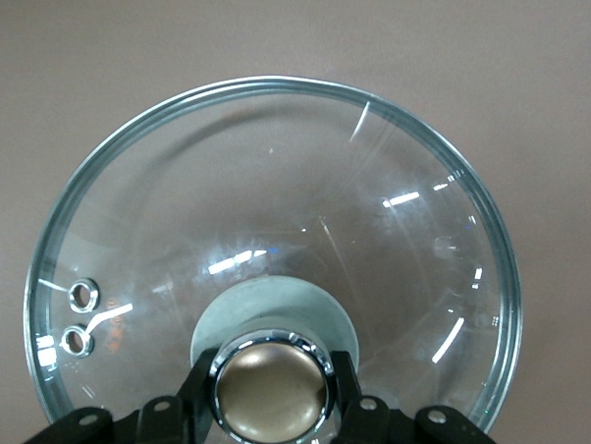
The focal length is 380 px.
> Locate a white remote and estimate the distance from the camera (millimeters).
I don't see the white remote anywhere in the frame.
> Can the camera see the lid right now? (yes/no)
Yes.
